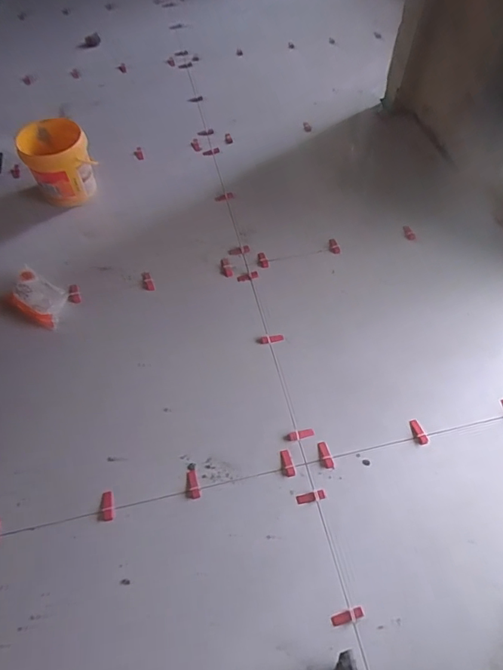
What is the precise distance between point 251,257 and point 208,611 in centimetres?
111.6

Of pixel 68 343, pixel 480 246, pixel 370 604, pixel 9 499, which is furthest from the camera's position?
pixel 480 246

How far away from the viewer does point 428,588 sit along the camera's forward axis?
111.5 centimetres

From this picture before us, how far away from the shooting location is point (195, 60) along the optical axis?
7.876 ft

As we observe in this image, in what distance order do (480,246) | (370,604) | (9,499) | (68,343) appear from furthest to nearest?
(480,246), (68,343), (9,499), (370,604)

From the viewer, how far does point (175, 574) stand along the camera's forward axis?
114.4 cm

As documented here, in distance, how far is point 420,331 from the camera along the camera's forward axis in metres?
1.531

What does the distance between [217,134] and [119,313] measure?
1.035 meters

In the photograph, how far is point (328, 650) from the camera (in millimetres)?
1049

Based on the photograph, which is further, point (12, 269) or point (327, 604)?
point (12, 269)

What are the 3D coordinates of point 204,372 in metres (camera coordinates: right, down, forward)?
(-0.149, 0.117, 1.437)

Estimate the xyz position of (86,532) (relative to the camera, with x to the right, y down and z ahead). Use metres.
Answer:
(-0.429, 0.515, 1.192)

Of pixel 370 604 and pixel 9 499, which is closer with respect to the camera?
pixel 370 604

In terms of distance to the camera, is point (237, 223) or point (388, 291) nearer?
point (388, 291)

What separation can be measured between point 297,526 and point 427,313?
836mm

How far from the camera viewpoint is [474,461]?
1.280 metres

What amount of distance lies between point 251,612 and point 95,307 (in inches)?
40.62

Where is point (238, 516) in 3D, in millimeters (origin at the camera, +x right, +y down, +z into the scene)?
(-36, 481, 1212)

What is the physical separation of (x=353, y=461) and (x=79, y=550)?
758mm

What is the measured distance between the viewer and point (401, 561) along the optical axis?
3.762 feet

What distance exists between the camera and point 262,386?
140.9 centimetres

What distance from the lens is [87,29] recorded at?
223.2 cm

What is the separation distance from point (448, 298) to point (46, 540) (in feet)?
4.713
